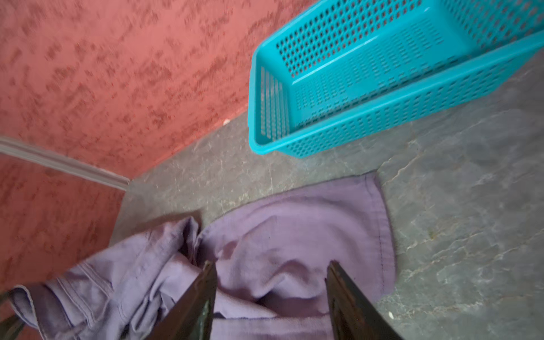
Query: wrist cam: the teal perforated basket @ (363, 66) above or below the jaws' center line, how far
Use inches.
Result: up 3.4
Query: Quick one: lateral offset from the jaws to the teal perforated basket in inches?
Result: right 7.1
Query: Lateral offset, tool tip to the cloth @ (272, 244) in inches?
Result: right 0.2
